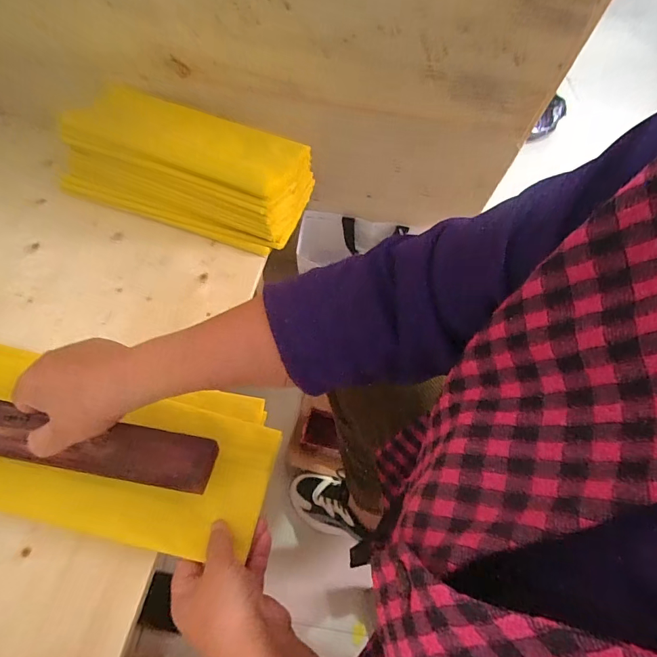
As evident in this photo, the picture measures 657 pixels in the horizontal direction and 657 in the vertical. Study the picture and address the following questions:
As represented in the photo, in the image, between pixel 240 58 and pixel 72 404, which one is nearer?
pixel 72 404

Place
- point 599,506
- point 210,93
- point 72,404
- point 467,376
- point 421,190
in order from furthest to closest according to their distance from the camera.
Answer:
point 421,190, point 210,93, point 72,404, point 467,376, point 599,506

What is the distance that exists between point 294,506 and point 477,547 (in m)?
0.66

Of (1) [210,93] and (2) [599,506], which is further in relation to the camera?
(1) [210,93]

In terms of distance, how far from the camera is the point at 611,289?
0.17m

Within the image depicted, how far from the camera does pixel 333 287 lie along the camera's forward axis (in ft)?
1.03

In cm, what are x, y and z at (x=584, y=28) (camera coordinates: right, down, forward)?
(31.0, -36.2, 49.8)

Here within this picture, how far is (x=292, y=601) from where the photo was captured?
0.69 metres

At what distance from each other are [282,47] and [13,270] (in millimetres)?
490

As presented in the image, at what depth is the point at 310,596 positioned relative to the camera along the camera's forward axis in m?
0.70

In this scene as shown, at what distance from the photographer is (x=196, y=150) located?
58.7 cm

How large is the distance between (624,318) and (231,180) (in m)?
0.51

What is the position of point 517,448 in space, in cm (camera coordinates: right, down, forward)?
(8.8, 5.6, 19.1)

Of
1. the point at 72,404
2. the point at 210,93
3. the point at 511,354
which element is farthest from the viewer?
the point at 210,93

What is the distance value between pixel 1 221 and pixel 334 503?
2.267 ft

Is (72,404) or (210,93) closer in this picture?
(72,404)

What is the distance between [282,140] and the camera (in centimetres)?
59.6

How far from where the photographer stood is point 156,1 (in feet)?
1.83

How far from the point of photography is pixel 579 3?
476 millimetres

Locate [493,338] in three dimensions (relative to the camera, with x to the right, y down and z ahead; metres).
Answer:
(0.088, 0.005, 0.219)

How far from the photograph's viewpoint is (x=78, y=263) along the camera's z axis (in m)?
0.58

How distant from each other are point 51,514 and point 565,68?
0.77m

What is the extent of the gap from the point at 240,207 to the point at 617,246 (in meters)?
0.49
